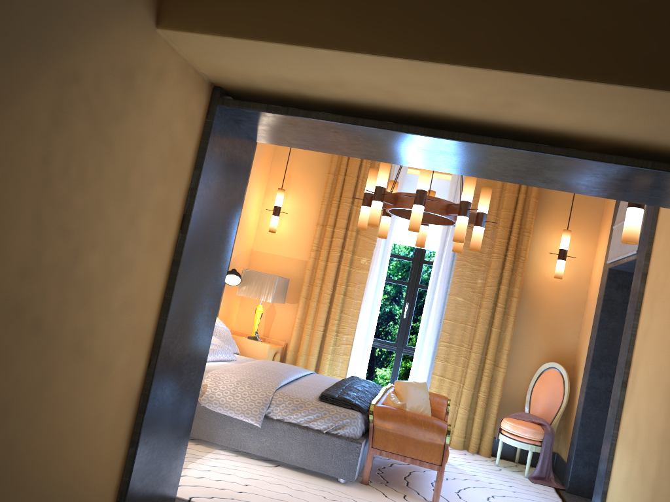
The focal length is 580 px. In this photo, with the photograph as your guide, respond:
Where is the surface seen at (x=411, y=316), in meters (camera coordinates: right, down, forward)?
(0.91, 0.64, 6.93)

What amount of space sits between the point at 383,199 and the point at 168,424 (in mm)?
2469

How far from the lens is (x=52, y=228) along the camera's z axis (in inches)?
74.3

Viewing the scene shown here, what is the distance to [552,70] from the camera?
1.92 meters

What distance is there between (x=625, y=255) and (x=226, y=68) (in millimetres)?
3969

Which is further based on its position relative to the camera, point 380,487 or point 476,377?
point 476,377

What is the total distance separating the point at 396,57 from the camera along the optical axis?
6.67ft

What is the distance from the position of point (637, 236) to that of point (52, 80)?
297 centimetres

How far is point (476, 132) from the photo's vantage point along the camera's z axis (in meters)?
2.63

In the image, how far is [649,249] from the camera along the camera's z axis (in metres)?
4.52

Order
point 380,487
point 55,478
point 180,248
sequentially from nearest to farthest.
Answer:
point 55,478 < point 180,248 < point 380,487

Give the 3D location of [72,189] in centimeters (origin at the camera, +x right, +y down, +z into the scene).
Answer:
(-88, -25, 194)

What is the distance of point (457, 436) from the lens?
623 centimetres

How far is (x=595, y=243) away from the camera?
638 cm

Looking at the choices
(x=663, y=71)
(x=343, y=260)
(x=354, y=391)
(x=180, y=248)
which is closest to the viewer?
(x=663, y=71)

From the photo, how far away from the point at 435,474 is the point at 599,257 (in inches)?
116

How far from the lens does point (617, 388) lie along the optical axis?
455 cm

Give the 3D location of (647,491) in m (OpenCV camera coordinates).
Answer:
(1.97, 1.44, 3.66)

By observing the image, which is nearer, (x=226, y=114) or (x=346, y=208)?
(x=226, y=114)

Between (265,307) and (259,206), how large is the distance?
4.08 ft

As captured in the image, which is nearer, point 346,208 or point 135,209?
point 135,209

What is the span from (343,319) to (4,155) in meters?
5.24

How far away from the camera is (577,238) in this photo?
6418 mm
